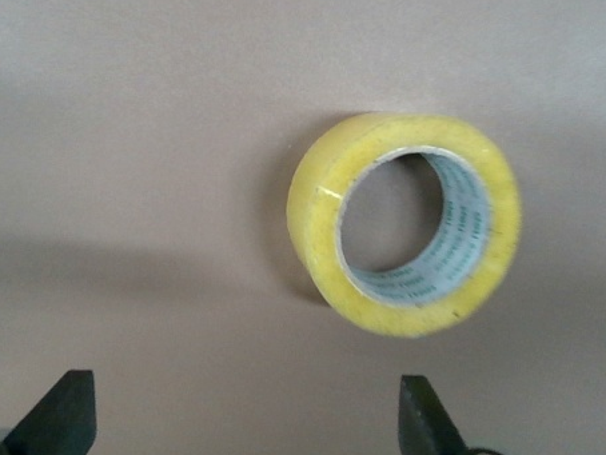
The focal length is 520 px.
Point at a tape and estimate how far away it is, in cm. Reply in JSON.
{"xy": [419, 298], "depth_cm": 26.7}
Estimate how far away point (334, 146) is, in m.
0.250
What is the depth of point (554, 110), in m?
0.295
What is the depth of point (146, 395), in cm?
29.1
